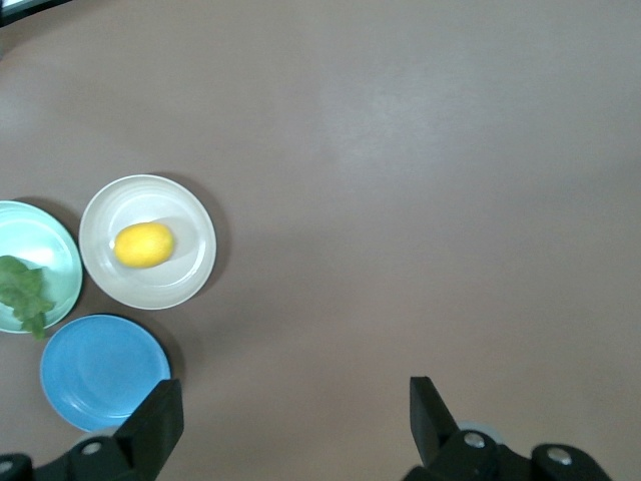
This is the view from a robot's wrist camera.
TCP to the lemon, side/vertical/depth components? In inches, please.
left by 8.8 / up by 0.6 / forward by 14.0
